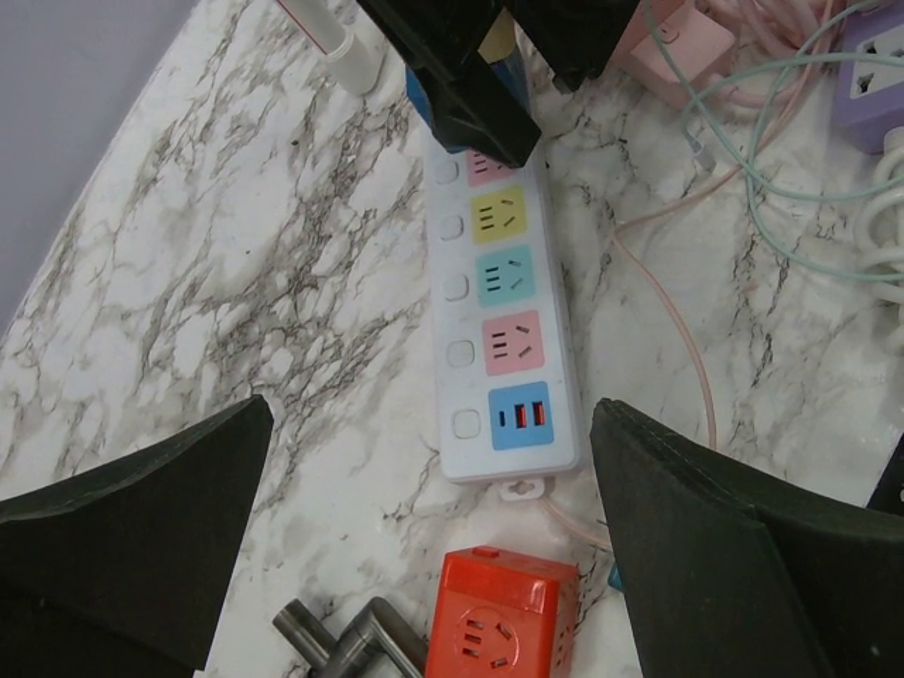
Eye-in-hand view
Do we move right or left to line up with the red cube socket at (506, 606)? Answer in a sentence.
Aligning the TCP with the red cube socket at (506, 606) requires a shift to the right.
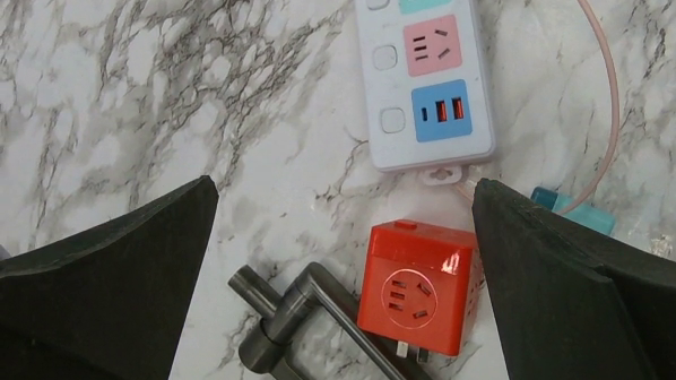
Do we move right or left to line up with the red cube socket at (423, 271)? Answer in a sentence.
Aligning the TCP with the red cube socket at (423, 271) requires a shift to the right.
